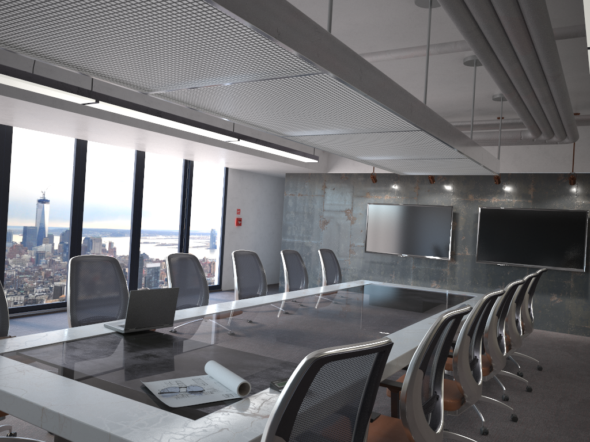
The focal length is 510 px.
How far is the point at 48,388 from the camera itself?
7.10ft

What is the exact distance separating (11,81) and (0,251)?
370 cm

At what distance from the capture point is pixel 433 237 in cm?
907

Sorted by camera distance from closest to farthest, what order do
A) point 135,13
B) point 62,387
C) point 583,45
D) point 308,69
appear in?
point 135,13 < point 62,387 < point 308,69 < point 583,45

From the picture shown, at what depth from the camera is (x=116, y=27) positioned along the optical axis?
221cm

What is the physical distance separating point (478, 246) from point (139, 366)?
7.24 m

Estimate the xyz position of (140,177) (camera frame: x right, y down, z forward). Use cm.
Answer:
(-264, -74, 871)

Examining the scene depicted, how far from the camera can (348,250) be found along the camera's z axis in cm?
1006

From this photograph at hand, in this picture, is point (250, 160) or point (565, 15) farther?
point (250, 160)

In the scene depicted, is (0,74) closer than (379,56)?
Yes

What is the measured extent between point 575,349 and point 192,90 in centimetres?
635

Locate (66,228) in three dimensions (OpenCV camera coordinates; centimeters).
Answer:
(-339, 11, 758)

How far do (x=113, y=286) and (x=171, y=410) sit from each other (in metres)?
2.20

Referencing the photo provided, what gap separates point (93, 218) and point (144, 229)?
41.7 inches

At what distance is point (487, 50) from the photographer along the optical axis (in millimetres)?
3639

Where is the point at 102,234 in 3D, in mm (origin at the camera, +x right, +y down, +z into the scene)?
(-3060, 216, 8136)

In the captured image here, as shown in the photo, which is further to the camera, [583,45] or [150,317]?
[583,45]

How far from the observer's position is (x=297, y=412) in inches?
59.1

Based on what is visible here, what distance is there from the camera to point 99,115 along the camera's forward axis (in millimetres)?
5698

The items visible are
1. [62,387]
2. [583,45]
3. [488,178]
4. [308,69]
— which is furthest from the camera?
[488,178]

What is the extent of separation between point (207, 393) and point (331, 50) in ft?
5.79

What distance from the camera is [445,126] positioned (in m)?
4.47

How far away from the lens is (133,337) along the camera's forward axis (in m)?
3.15
